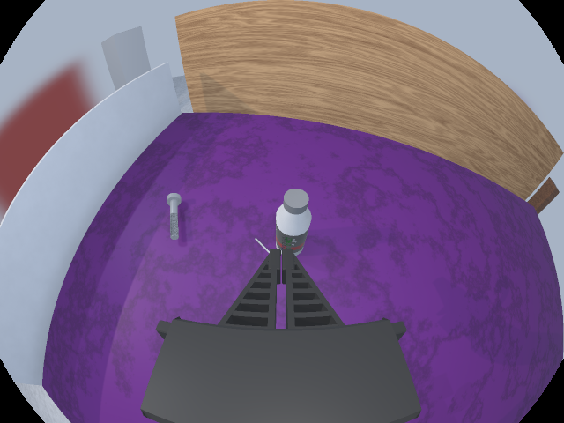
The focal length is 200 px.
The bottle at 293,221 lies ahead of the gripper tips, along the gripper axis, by 11 cm.
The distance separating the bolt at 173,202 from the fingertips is 32 cm.
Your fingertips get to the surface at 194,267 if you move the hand 15 cm left, 14 cm down and 13 cm forward.
